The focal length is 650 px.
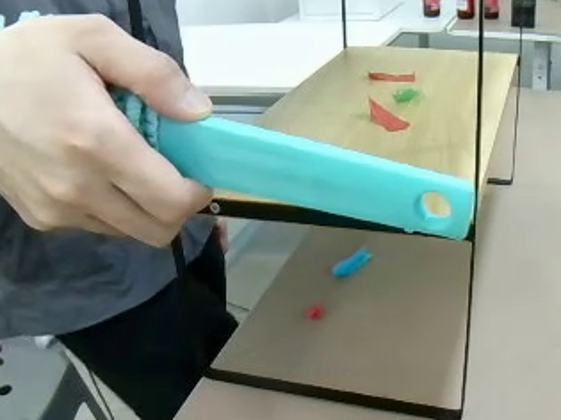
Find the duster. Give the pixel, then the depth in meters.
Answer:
[308, 178], 0.263 meters

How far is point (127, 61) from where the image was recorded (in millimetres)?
263

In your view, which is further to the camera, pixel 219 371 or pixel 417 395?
pixel 219 371

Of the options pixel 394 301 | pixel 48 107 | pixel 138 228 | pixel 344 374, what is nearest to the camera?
pixel 48 107

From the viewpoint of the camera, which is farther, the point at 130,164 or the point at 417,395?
the point at 417,395

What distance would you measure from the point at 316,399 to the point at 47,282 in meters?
0.298

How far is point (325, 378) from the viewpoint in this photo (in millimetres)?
487

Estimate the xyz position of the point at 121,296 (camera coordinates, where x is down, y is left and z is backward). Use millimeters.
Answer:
(87, 164, -651)

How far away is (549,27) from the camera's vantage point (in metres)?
1.902

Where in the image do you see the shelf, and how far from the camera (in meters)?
(449,134), 0.471 meters

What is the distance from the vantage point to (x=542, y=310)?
0.524 metres

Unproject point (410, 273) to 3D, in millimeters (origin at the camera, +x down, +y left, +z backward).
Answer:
(59, -122, -600)

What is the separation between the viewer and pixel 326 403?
460 millimetres

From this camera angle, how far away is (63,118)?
0.833 ft

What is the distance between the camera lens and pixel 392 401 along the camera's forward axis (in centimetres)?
44.4

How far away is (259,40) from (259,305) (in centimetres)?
113.8

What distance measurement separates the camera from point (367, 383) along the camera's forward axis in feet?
1.560

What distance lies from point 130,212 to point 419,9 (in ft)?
7.848

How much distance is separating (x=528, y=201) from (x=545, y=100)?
38.6 cm
